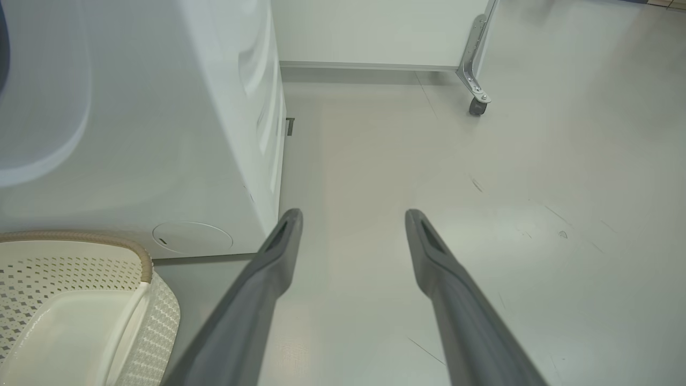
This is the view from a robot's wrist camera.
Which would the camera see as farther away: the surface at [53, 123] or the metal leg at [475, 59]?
The metal leg at [475, 59].
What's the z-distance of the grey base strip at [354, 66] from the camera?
796 mm.
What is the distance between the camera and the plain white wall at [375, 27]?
717 mm.
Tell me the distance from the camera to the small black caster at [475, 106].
763 mm.
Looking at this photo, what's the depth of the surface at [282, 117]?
612 mm.
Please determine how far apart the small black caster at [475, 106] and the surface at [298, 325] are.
736 mm.
